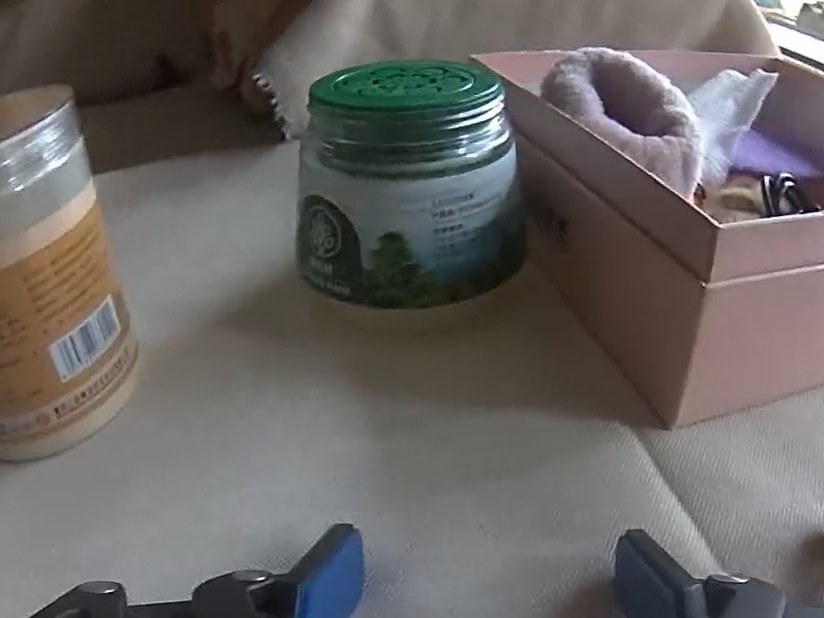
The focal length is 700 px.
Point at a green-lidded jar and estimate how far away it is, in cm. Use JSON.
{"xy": [408, 187], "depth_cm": 20.6}
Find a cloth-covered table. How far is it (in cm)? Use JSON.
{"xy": [394, 437], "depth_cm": 20.3}
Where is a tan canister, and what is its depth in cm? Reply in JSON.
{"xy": [11, 280], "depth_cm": 15.9}
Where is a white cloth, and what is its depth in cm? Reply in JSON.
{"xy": [736, 95], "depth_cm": 32.3}
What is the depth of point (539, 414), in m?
0.21
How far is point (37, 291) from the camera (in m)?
0.17
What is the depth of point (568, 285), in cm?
25.5
